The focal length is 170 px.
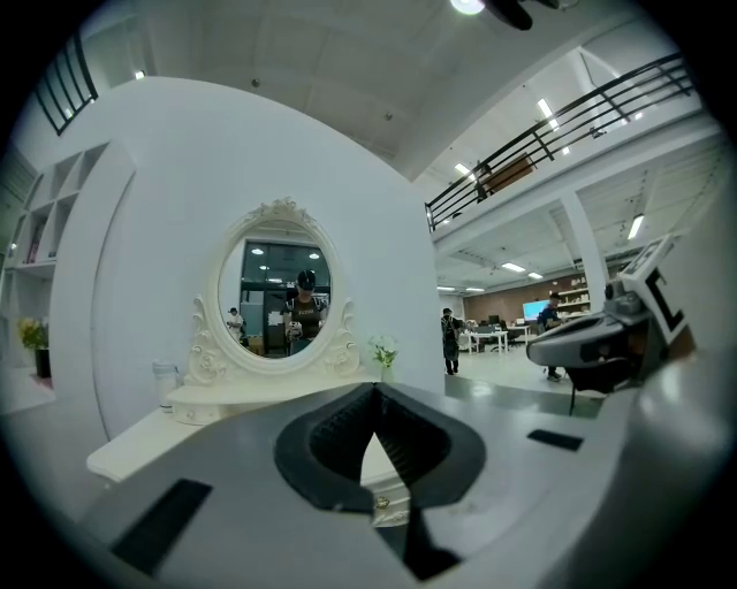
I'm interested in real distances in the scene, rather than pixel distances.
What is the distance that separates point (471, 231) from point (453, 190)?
1.30 meters

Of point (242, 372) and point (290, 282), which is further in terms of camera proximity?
point (290, 282)

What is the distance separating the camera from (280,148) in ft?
2.32

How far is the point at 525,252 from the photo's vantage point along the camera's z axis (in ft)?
10.13

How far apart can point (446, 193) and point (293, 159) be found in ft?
11.29

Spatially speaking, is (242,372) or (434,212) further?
(434,212)

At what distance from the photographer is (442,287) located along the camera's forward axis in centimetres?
481.5

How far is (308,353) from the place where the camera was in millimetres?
610

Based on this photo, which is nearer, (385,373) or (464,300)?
(385,373)

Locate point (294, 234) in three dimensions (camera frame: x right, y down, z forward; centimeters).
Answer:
(-32.0, -26.6, 69.2)

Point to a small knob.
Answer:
[380, 503]

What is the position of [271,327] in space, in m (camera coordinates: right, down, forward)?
(-0.369, 0.122, 0.603)

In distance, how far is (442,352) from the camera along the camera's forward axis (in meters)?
0.95

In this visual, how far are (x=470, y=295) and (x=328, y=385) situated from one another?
611.6 cm

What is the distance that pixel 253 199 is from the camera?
62.2 centimetres

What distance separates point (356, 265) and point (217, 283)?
577 mm

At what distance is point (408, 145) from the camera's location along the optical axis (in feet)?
12.48

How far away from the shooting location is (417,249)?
3.282 feet
